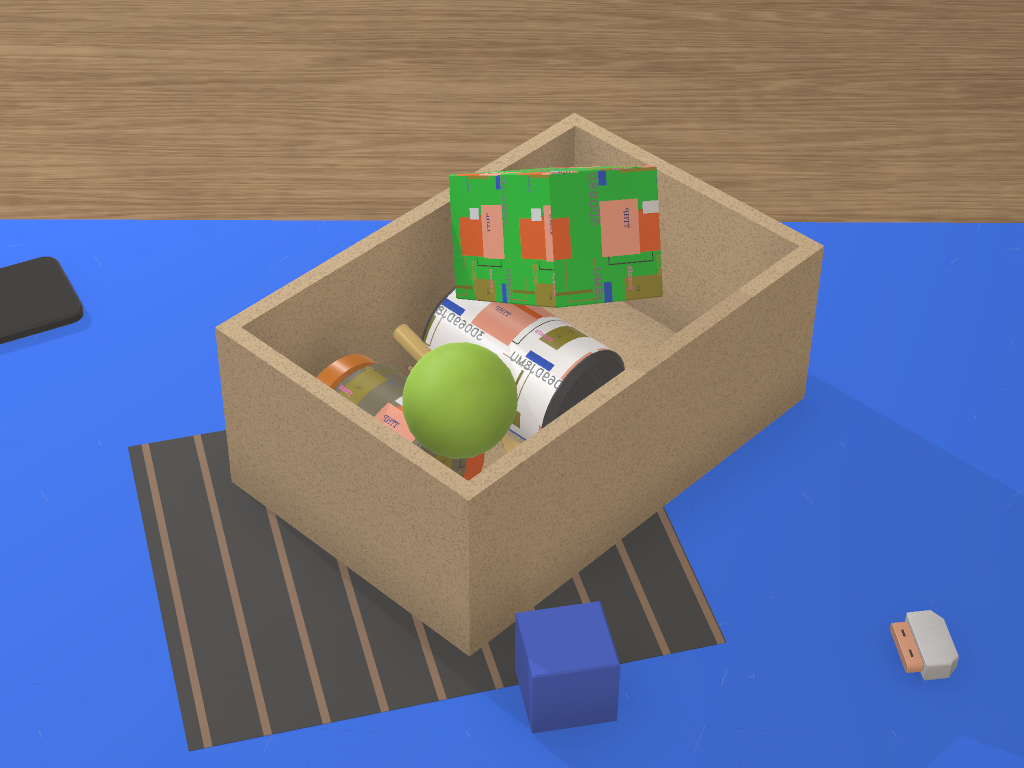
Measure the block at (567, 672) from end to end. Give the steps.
Physical span ≈ 6.3 cm
Edges: (558, 607), (576, 726)
Apparent span = √((576 − 558)² + (726 − 607)²) = 120 px
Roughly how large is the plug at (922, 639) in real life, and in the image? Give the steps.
Physical span ≈ 4.1 cm
Edges: (912, 612), (937, 678)
Apparent span = √((937 − 912)² + (678 − 612)²) = 71 px
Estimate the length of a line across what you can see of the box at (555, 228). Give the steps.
Physical span ≈ 7.7 cm
Edges: (552, 168), (559, 307)
Apparent span = √((559 − 552)² + (307 − 168)²) = 139 px
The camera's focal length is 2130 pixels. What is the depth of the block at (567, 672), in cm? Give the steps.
Distance = focal length × physical span / apparent span = 2130 × 6.3 / 120 = 111.8 cm
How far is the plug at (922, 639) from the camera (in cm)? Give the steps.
Distance = focal length × physical span / apparent span = 2130 × 4.1 / 71 = 123.0 cm
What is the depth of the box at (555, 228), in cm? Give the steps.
Distance = focal length × physical span / apparent span = 2130 × 7.7 / 139 = 118.0 cm
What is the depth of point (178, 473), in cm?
128.1
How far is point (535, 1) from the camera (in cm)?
285.7
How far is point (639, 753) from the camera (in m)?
1.12
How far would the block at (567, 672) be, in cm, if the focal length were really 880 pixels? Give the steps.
Distance = focal length × physical span / apparent span = 880 × 6.3 / 120 = 46.2 cm
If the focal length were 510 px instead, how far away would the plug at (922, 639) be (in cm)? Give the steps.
Distance = focal length × physical span / apparent span = 510 × 4.1 / 71 = 29.5 cm
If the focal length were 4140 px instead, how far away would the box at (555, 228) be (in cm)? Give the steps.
Distance = focal length × physical span / apparent span = 4140 × 7.7 / 139 = 229.3 cm
